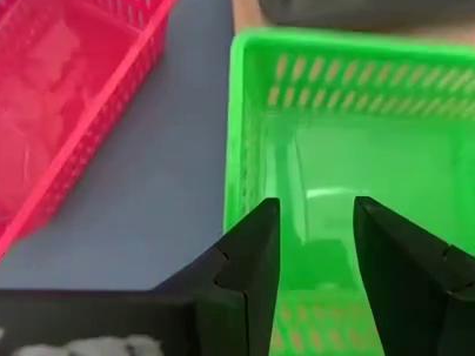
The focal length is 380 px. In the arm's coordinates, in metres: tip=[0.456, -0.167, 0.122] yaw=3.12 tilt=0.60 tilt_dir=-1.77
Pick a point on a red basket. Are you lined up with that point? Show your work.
Red basket: at (35, 8)
Going straight down, the gripper lands at: (270, 227)
Offset right in the picture: about -0.149 m
Offset up in the picture: about 0.130 m
Picture right, in the arm's axes = (cos(yaw), sin(yaw)) = (cos(3.12), sin(3.12)) = (-1.000, 0.022)
Picture up, in the arm's axes = (-sin(yaw), cos(yaw)) = (-0.022, -1.000)
Move = offset right * picture right + offset up * picture up = -0.149 * (-1.000, 0.022) + 0.130 * (-0.022, -1.000) = (0.146, -0.133) m
New position = tip + move = (0.456, -0.167) + (0.146, -0.133) = (0.602, -0.300) m
Length of the move = sqrt(0.146^2 + (-0.133)^2) = 0.197 m
Lined up (within 0.02 m)? 0.197 >= 0.02, so no
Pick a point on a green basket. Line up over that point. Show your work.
Green basket: at (469, 134)
Going straight down, the gripper lands at: (270, 227)
Offset right in the picture: about 0.105 m
Offset up in the picture: about 0.050 m
Picture right, in the arm's axes = (cos(yaw), sin(yaw)) = (cos(3.12), sin(3.12)) = (-1.000, 0.022)
Picture up, in the arm's axes = (-sin(yaw), cos(yaw)) = (-0.022, -1.000)
Move = offset right * picture right + offset up * picture up = 0.105 * (-1.000, 0.022) + 0.050 * (-0.022, -1.000) = (-0.106, -0.048) m
New position = tip + move = (0.456, -0.167) + (-0.106, -0.048) = (0.350, -0.215) m
Length of the move = sqrt((-0.106)^2 + (-0.048)^2) = 0.116 m
Lined up already (within 0.02 m)? 0.116 >= 0.02, so no
